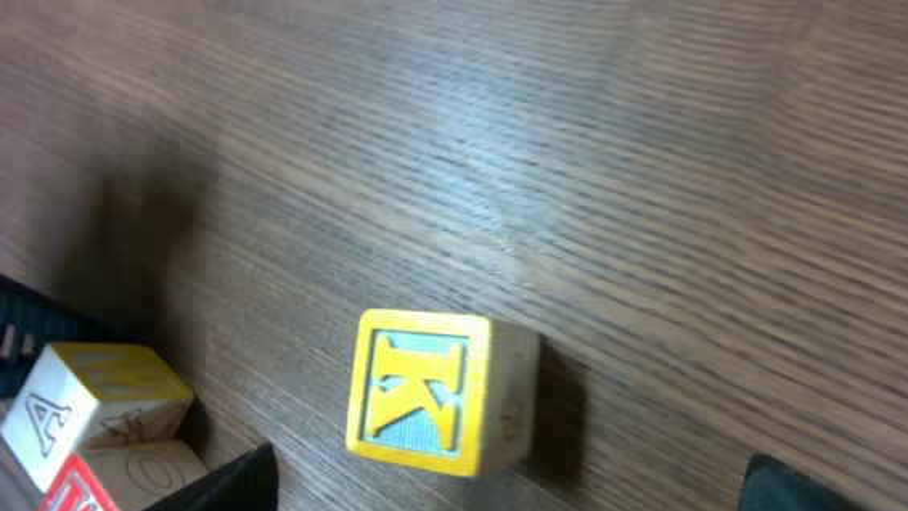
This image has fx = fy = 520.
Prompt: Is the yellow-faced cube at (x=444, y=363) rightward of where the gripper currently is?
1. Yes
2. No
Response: 2

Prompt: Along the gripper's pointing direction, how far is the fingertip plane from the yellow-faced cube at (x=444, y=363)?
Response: 1.3 cm

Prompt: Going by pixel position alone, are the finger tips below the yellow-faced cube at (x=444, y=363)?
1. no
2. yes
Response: 2

